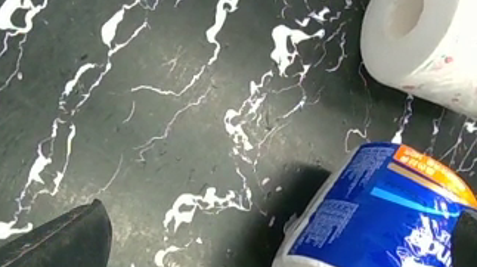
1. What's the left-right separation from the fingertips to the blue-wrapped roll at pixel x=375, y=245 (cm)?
5.4 centimeters right
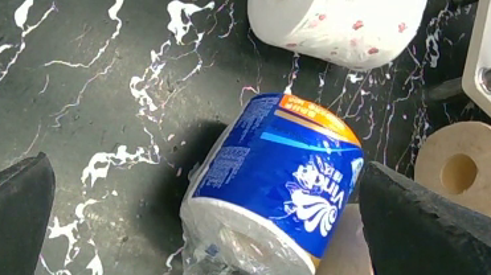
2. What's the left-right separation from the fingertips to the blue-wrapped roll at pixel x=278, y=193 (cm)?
4.6 centimeters right
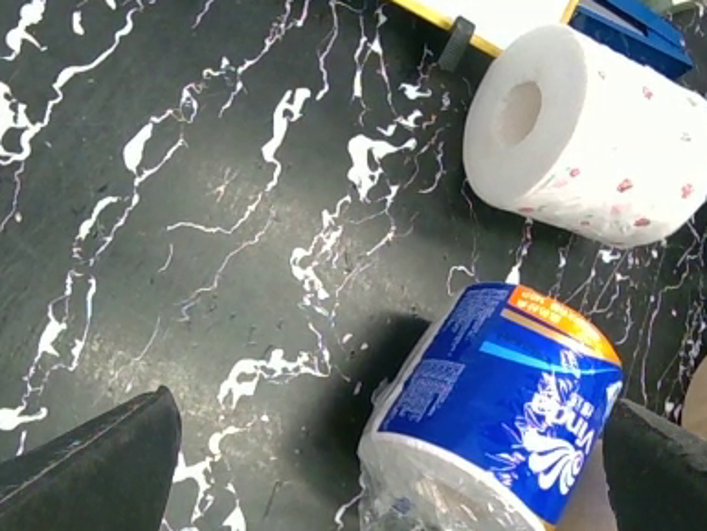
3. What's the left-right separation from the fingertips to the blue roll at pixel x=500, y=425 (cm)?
4.9 centimeters right
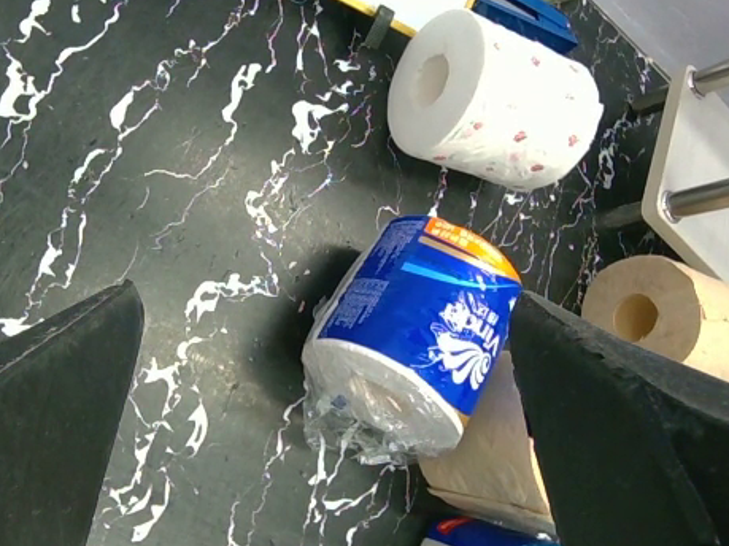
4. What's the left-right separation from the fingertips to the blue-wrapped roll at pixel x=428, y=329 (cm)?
5.5 centimeters right
